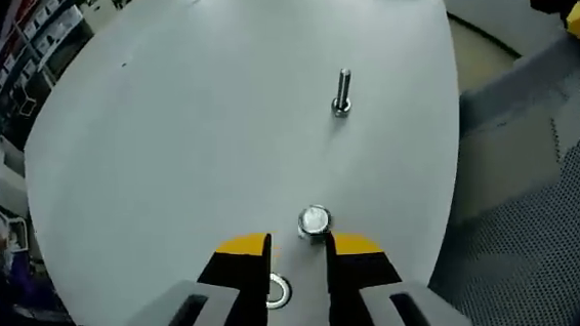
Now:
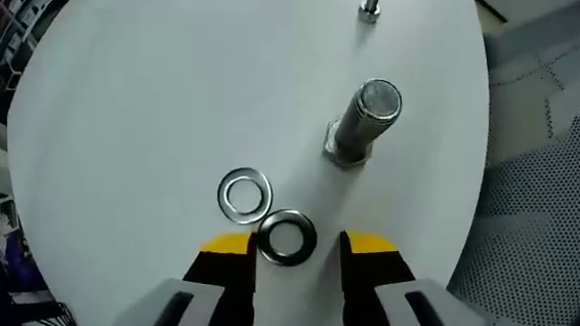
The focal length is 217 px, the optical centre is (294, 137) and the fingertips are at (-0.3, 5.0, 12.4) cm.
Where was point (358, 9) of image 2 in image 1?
[331, 105]
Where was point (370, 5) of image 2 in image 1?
[340, 103]
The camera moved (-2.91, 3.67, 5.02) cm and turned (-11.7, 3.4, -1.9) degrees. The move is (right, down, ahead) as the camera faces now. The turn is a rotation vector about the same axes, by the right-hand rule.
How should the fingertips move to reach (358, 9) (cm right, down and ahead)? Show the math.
Same point in image 1: (331, 105)
Lens distortion: too large to triangulate
Estimated depth: about 16.6 cm
Right of the camera: about 5.7 cm
Down from the camera: about -11.5 cm
Offset = (right, down, depth) - fingertips = (5.7, -11.5, 16.6) - (-0.3, 5.0, 12.4) = (6.0, -16.5, 4.2) cm
Between the fingers? no
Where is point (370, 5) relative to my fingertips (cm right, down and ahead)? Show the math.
Same point in image 1: (340, 103)
Lens distortion: too large to triangulate
Estimated depth: about 15.3 cm
Right of the camera: about 6.5 cm
Down from the camera: about -11.3 cm
Offset = (right, down, depth) - fingertips = (6.5, -11.3, 15.3) - (-0.3, 5.0, 12.4) = (6.8, -16.3, 2.9) cm
Between the fingers? no
